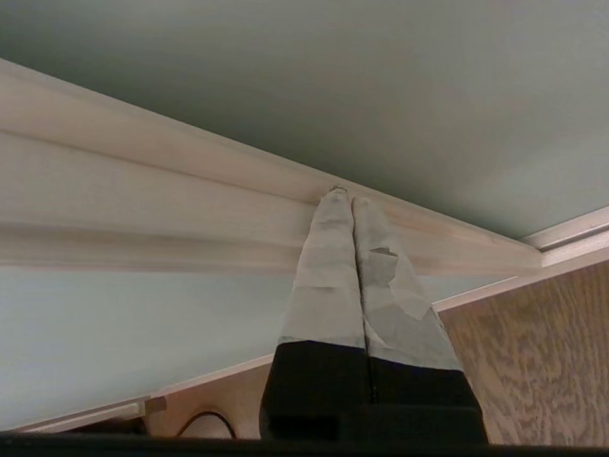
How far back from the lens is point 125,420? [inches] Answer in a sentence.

Along the camera's viewing axis, point 125,420 is 39.1 inches out.

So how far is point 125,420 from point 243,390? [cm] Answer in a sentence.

The 3D distance between point 125,420 and point 243,390 comes to 35.2 centimeters.

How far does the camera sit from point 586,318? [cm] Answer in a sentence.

The depth of point 586,318 is 54.3 centimeters.

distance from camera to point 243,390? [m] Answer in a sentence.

Point 243,390 appears at a camera distance of 0.873 meters.

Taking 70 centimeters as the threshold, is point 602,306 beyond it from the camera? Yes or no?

no

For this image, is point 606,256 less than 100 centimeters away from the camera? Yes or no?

yes

